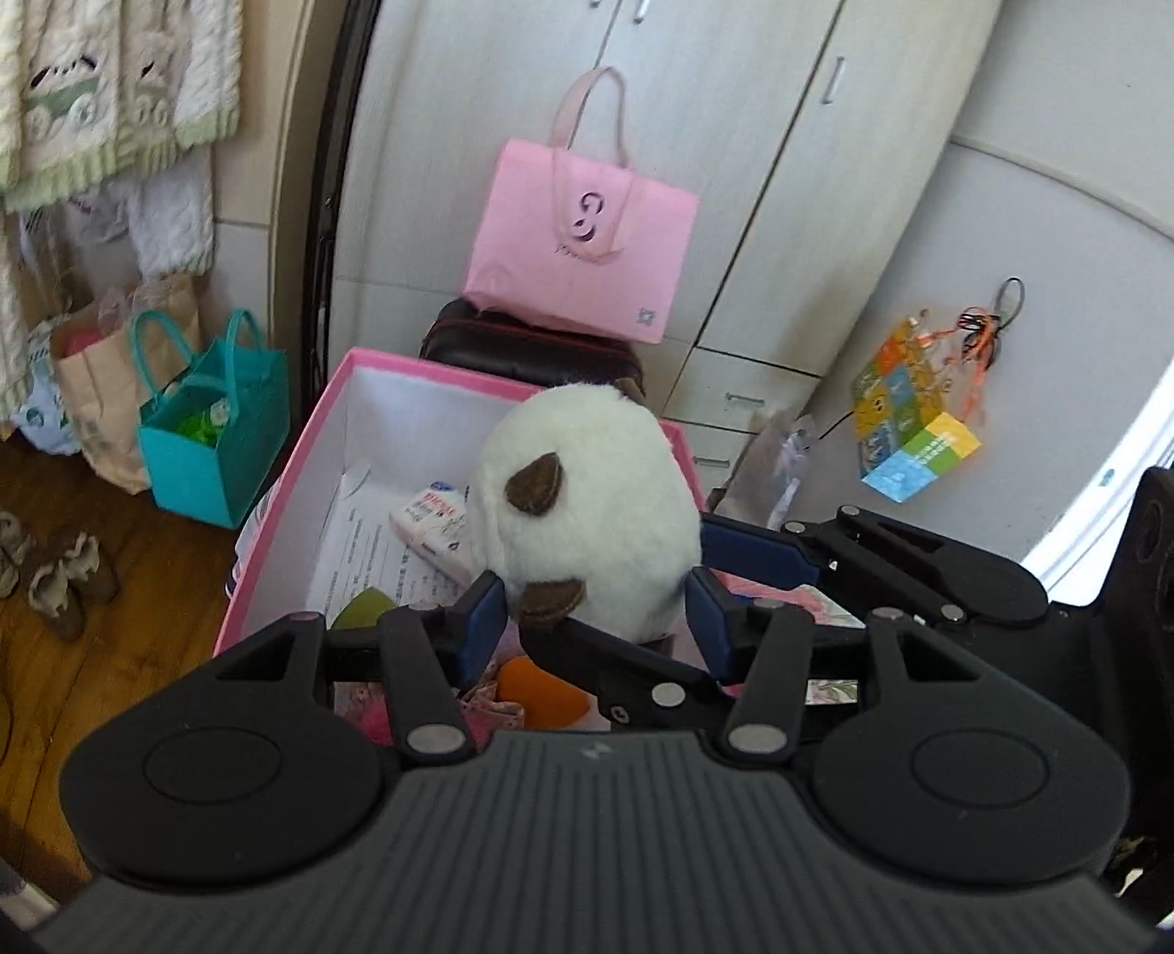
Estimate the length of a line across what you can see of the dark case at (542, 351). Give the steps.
Actual span: about 34.1 cm
Edge pixels: (432, 326), (643, 375)
Span in the image = sqrt((643 - 432)^2 + (375 - 326)^2) = 217 px
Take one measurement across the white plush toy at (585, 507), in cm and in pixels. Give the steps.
Actual span: about 6.5 cm
Edge pixels: (470, 488), (700, 527)
Span in the image = sqrt((700 - 470)^2 + (527 - 488)^2) = 233 px
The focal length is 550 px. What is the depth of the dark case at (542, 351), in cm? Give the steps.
Distance from the camera = focal length * actual span / span in the image = 550 * 34.1 / 217 = 86.4 cm
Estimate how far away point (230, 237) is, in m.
0.851
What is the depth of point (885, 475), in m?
0.799
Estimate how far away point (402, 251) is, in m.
0.846
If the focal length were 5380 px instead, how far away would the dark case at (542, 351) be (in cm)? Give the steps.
Distance from the camera = focal length * actual span / span in the image = 5380 * 34.1 / 217 = 845.4 cm
